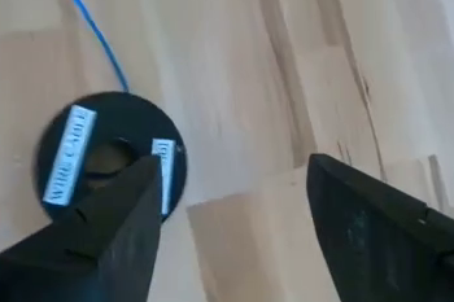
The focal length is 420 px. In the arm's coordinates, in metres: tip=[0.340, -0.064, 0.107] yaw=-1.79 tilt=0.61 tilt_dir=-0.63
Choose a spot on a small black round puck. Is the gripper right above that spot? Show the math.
Small black round puck: pixel (114, 156)
Where the gripper would land: (161, 180)
Offset right in the image ~ -0.023 m
Offset up in the image ~ 0.011 m
Image right, in the arm's axes = (cos(yaw), sin(yaw)) = (cos(-1.79), sin(-1.79)) = (-0.217, -0.976)
Image up, in the arm's axes = (-sin(yaw), cos(yaw)) = (0.976, -0.217)
Move = offset right * image right + offset up * image up = -0.023 * (-0.217, -0.976) + 0.011 * (0.976, -0.217) = (0.016, 0.020) m
Goal = tip + move = (0.340, -0.064) + (0.016, 0.020) = (0.356, -0.044) m
Length of the move = sqrt(0.016**2 + 0.020**2) = 0.026 m
Lined up (within 0.02 m)? 0.026 >= 0.02, so no
